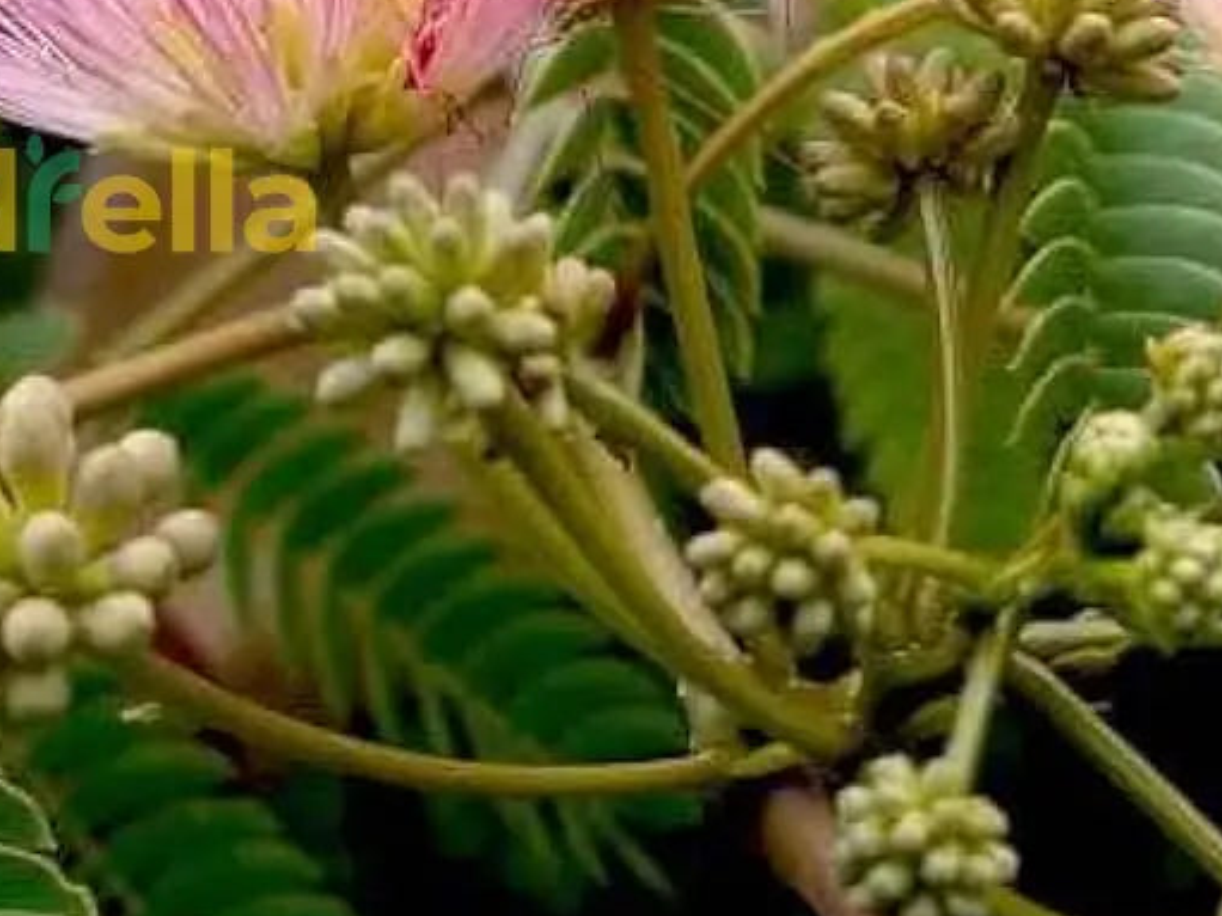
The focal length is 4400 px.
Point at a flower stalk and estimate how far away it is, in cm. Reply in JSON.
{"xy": [675, 228], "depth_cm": 20.8}
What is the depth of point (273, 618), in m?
0.254
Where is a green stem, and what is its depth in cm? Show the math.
Position in the image: (429, 764)
Opposite edges: (127, 678), (797, 764)
Size in pixels = sqrt((797 - 127)^2 + (764 - 678)^2) = 675 px
Actual size: about 3.0 cm
Distance from the camera = focal length * actual size / size in pixels = 4400 * 3.0 / 675 = 19.6 cm
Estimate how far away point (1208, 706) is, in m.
0.294
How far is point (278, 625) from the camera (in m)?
0.253
